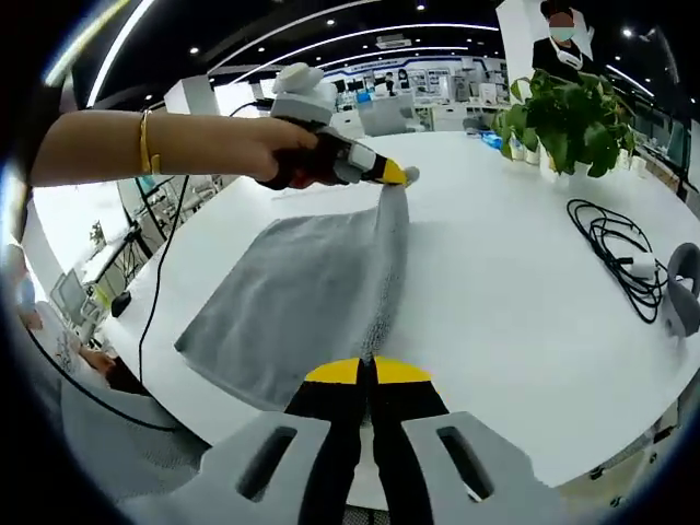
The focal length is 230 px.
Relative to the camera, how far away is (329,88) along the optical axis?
0.211 m

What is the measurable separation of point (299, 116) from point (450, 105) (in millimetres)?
2756

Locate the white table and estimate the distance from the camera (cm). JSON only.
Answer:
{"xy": [514, 273], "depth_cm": 25.7}

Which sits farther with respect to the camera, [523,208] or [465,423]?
[523,208]

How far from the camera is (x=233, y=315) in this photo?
11.67 inches

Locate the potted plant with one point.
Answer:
(563,109)

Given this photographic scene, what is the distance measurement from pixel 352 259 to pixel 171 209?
9.476 feet

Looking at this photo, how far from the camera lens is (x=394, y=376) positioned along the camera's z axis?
8.9cm

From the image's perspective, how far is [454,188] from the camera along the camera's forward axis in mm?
462

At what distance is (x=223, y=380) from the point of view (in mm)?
215

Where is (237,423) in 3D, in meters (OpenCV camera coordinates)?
(-0.132, 0.179, 0.172)

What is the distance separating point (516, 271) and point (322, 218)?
0.366 m

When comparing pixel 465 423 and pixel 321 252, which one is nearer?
pixel 465 423

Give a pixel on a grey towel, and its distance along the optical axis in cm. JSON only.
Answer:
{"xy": [301, 290], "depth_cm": 31.3}

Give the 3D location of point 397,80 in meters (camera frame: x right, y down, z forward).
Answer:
(0.896, -4.354, 4.410)

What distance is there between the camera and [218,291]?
0.346m

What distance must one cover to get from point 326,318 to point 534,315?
0.249 meters

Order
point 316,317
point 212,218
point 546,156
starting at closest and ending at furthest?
point 316,317
point 546,156
point 212,218

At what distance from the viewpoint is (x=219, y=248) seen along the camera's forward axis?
1.532 ft

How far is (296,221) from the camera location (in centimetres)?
47.3
